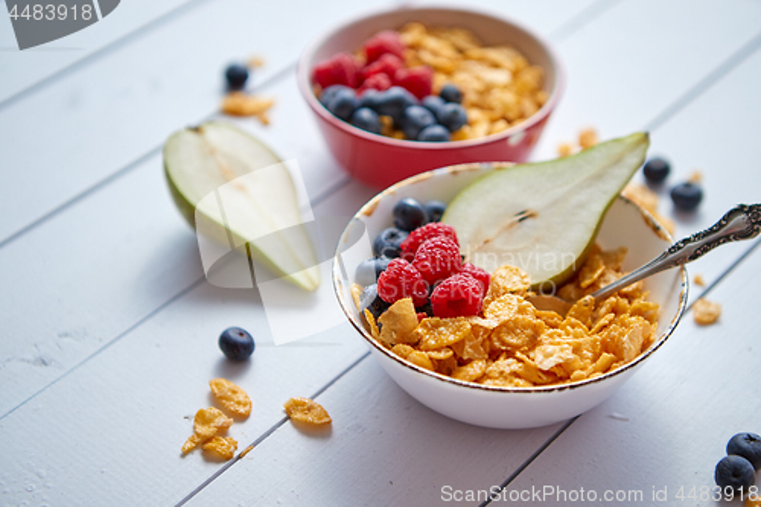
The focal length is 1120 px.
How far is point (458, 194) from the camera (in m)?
0.54
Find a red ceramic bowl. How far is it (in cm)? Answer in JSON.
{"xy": [419, 154], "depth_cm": 57.2}
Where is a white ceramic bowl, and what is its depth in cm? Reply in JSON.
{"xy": [501, 398], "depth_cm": 45.2}
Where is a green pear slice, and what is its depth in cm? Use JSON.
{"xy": [544, 209], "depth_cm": 53.2}
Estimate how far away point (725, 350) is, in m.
0.53
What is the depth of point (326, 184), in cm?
61.8
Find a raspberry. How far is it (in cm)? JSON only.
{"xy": [402, 283], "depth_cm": 48.3}
